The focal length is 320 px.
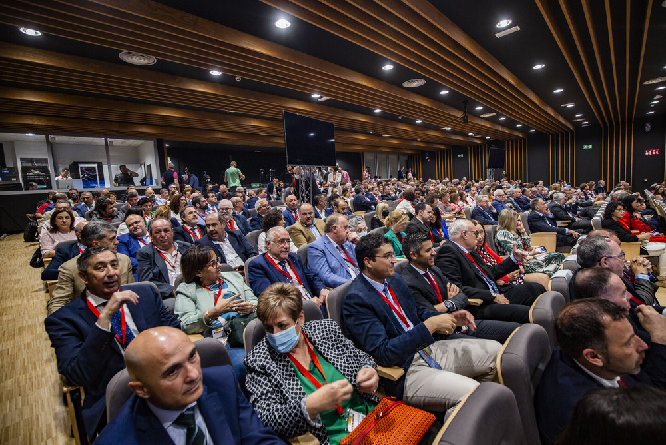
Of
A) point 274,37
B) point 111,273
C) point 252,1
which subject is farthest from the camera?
point 274,37

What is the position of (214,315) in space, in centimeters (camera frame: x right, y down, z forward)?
(-71, 56, 196)

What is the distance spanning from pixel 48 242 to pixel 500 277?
496cm

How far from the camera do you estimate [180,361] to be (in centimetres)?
103

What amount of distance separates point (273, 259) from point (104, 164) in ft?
33.4

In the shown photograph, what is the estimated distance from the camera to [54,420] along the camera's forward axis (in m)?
2.05

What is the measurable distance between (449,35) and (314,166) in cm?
269

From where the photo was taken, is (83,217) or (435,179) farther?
(435,179)

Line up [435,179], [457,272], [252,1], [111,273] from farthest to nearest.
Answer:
[435,179]
[252,1]
[457,272]
[111,273]

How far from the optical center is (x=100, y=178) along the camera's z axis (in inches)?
396

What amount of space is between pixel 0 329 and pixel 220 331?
2.81 metres

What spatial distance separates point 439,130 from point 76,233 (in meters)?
12.8

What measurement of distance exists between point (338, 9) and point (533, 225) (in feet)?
13.6

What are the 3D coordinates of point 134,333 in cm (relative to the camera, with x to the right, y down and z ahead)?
(-106, 59, 174)

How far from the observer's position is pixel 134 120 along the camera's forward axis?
8133mm

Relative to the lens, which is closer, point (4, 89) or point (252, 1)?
point (252, 1)

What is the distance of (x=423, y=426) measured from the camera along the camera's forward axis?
1.28 m

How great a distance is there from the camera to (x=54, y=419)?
206cm

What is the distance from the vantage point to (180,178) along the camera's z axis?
1237 centimetres

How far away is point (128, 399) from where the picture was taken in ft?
3.53

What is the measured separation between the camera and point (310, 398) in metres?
1.25

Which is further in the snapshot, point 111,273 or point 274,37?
point 274,37

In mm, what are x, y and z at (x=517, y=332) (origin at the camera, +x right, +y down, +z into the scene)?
(793, 473, 1395)
